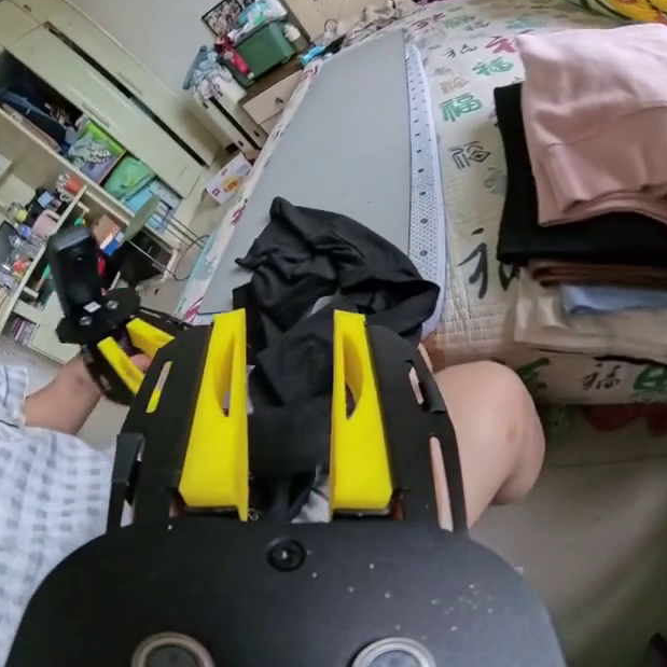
I want the depth gap: how far behind the spot at [499, 266] is the bunched shirt located at [333, 271] in centimetres?
Answer:
about 10.0 centimetres
Distance of the spot at [410, 496] from camera < 14 centimetres? Answer yes or no.
Answer:
yes
Depth of the spot at [504, 197] from the viewer in centimetres?
Answer:
about 37.0 centimetres
